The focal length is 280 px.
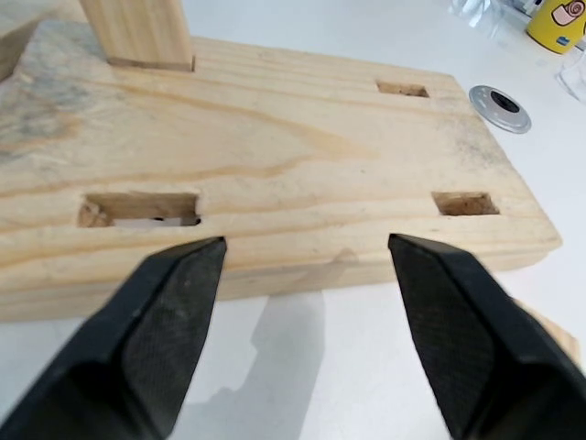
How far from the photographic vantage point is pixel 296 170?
11.9 centimetres

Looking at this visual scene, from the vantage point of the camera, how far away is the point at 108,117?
0.109m

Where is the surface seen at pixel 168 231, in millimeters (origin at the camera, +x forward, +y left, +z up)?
(93, 44, 0)

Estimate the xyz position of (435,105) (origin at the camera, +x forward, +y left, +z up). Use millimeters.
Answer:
(170, -83, 77)

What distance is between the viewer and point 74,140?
3.98 inches

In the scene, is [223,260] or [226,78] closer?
[223,260]

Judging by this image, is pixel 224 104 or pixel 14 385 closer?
pixel 14 385

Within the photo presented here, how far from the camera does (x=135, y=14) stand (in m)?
0.111

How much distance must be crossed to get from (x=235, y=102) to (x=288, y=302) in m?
0.096

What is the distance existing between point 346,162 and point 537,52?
0.431 m

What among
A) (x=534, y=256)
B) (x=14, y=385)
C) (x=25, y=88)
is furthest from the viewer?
(x=534, y=256)

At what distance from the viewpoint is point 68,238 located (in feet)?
0.278

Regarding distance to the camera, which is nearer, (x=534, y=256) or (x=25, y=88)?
(x=25, y=88)

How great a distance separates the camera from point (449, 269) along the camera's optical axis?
0.213ft

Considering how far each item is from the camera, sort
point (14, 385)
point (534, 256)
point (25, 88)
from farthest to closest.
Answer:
point (534, 256)
point (25, 88)
point (14, 385)

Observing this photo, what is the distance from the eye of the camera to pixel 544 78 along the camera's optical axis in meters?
0.318

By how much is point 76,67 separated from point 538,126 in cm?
33.8

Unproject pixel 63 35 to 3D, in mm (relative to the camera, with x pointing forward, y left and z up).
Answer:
(127, 109, 92)

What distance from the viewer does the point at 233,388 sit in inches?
3.93

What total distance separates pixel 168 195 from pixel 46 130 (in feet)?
0.165

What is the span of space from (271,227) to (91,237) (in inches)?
2.24

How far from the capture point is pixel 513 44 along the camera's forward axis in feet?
1.162

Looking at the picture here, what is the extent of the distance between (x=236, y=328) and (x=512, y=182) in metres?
0.158
